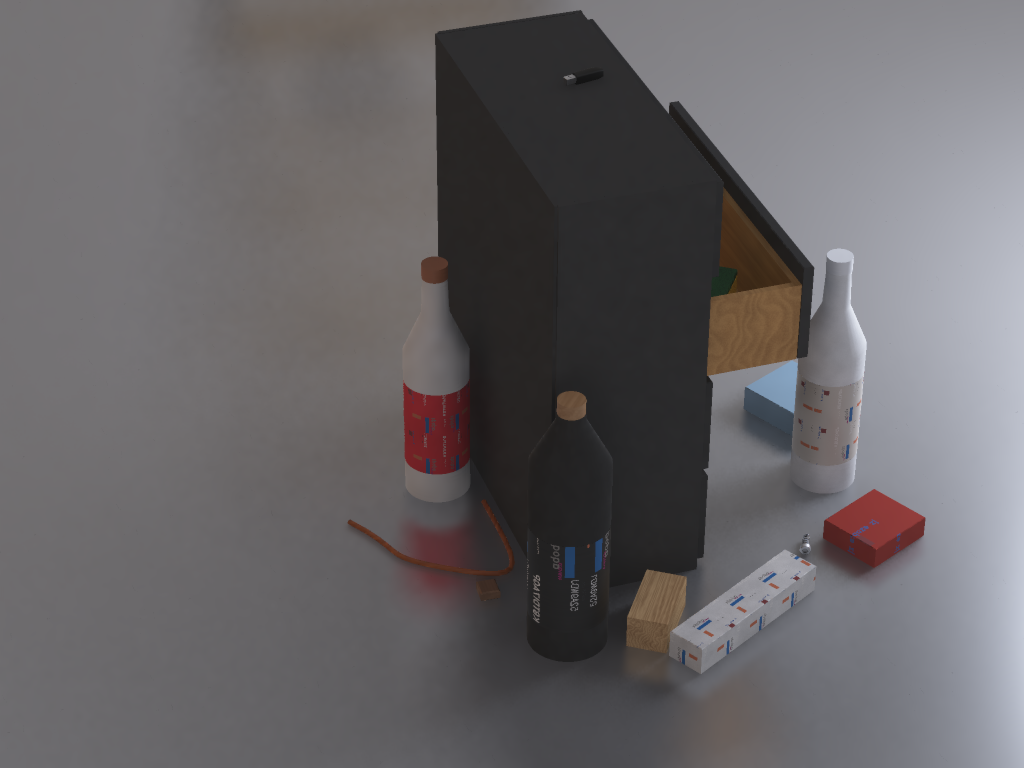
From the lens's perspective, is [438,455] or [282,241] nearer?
[438,455]

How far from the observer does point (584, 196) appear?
2731 mm

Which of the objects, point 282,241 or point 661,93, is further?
point 661,93

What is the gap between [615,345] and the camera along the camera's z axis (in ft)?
9.286

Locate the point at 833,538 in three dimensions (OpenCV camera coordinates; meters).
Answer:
(0.364, 0.175, 3.072)

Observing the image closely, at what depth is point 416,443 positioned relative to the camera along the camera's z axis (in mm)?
3103

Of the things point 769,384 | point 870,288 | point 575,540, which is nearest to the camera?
point 575,540

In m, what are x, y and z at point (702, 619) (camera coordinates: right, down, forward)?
(0.204, 0.253, 2.911)

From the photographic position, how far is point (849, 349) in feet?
10.020

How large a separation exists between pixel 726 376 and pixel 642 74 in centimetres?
80.2

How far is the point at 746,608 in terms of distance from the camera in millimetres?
2926

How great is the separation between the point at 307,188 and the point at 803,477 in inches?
36.64

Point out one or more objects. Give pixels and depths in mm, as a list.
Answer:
- plug (584,76): 2925 mm
- block (656,611): 2914 mm

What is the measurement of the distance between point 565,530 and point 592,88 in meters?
0.484

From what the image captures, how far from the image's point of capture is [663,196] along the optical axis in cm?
274.7

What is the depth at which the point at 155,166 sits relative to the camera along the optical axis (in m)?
3.787

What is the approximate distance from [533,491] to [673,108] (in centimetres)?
58.5

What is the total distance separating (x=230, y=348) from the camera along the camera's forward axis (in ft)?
11.178
